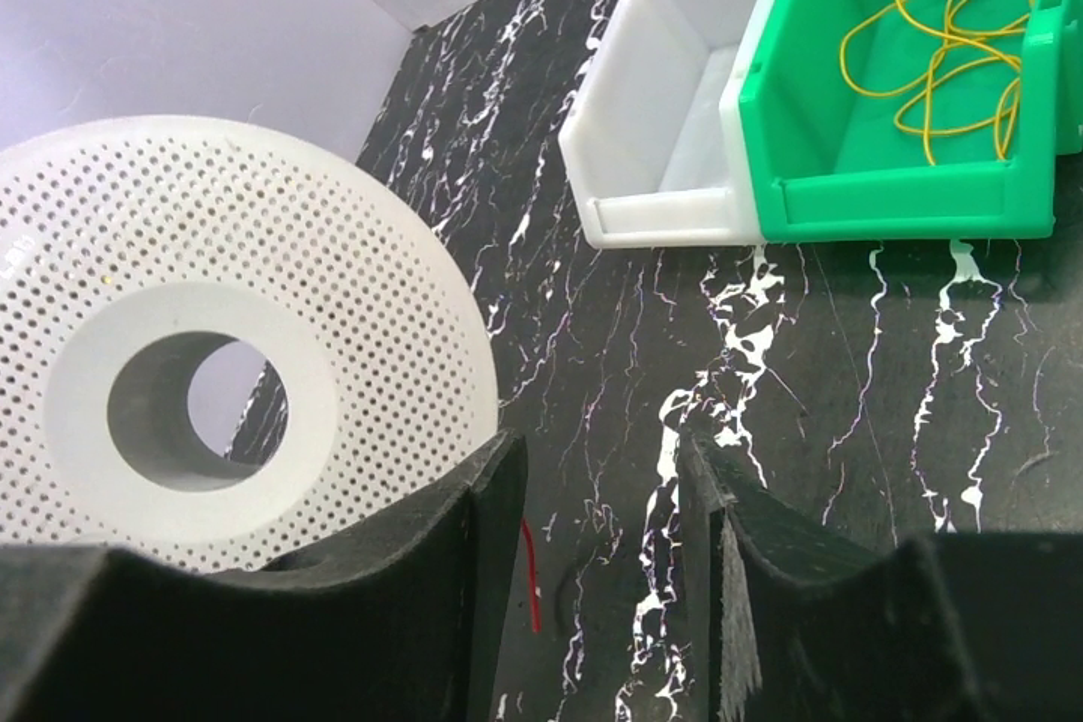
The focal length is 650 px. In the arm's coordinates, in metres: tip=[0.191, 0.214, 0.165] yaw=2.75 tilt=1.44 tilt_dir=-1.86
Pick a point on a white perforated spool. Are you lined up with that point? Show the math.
White perforated spool: at (187, 224)
Where the gripper would land if lowered straight down: (851, 570)
Gap right in the image ≈ -0.125 m
Gap up in the image ≈ 0.091 m
Image right, in the arm's axes = (cos(yaw), sin(yaw)) = (cos(2.75), sin(2.75)) = (-0.924, 0.382)
Image up, in the arm's axes = (-sin(yaw), cos(yaw)) = (-0.382, -0.924)
Move = gap right × image right + gap up × image up = -0.125 × (-0.924, 0.382) + 0.091 × (-0.382, -0.924) = (0.081, -0.132) m
New position = tip + move = (0.191, 0.214) + (0.081, -0.132) = (0.272, 0.082) m
Distance to move = √(0.081² + (-0.132)²) = 0.155 m
Lined up (within 0.02 m)? 0.155 ≥ 0.02, so no
